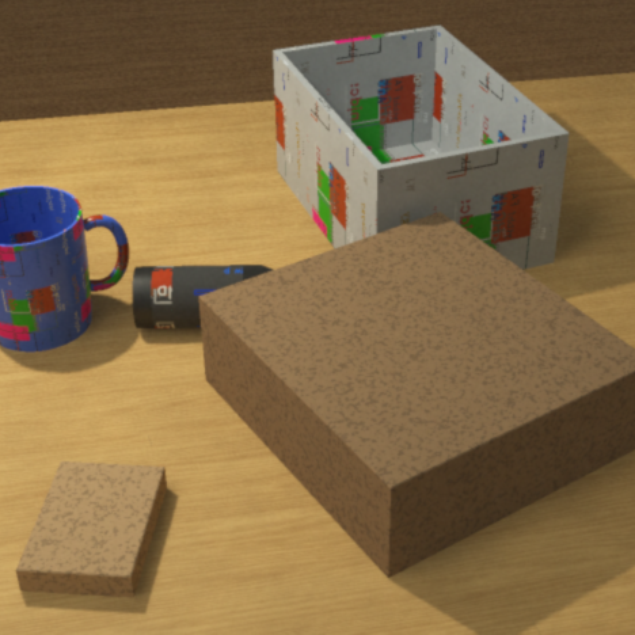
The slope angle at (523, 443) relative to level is 90°.
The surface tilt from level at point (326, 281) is 0°.
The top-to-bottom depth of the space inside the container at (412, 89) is 4.8 in.
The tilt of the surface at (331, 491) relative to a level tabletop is 90°.
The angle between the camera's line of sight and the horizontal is 36°.
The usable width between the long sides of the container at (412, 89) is 6.4 in.
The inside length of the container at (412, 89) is 9.4 in.
